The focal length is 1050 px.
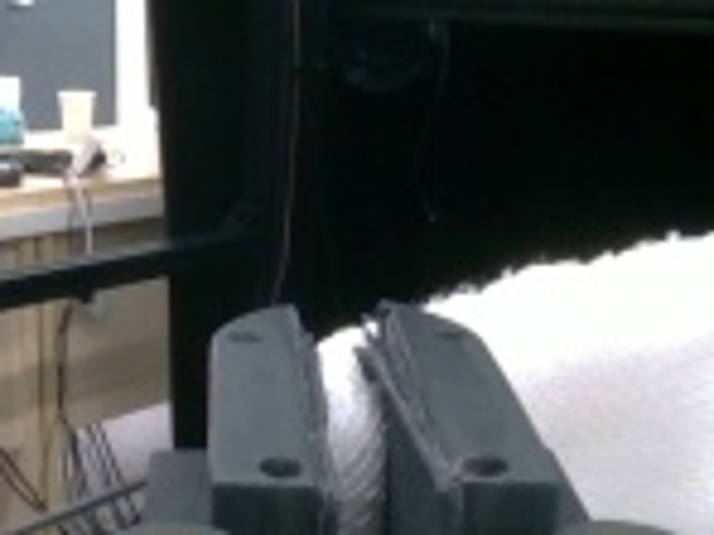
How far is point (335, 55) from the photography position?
143.4 centimetres

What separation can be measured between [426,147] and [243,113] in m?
0.263

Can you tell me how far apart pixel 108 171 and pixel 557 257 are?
2.439 feet

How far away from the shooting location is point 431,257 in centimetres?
153.1

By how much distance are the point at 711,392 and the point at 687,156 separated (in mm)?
1153

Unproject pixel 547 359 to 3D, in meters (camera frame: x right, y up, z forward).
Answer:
(0.025, -0.012, 0.143)

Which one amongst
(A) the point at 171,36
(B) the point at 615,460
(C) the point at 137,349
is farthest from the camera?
(C) the point at 137,349

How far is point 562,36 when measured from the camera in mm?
1332

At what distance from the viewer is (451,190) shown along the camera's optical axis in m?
1.487

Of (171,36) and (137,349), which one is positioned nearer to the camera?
(171,36)

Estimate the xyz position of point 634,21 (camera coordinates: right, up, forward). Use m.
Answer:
(0.293, 0.262, 1.188)

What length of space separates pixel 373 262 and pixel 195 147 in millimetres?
327

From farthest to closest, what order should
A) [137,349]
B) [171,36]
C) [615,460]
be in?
[137,349] > [171,36] > [615,460]

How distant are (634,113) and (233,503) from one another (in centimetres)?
128.5

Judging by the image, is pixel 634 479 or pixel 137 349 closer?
pixel 634 479

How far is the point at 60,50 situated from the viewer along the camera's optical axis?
4823 millimetres

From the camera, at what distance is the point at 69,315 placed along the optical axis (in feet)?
5.341

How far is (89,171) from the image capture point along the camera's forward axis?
5.519ft

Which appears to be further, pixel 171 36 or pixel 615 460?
pixel 171 36

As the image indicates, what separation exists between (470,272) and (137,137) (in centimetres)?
80.7

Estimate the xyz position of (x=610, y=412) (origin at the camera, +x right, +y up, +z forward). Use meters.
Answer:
(0.035, -0.020, 0.149)

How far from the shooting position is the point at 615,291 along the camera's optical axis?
15.4cm

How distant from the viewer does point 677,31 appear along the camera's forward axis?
115.9 cm
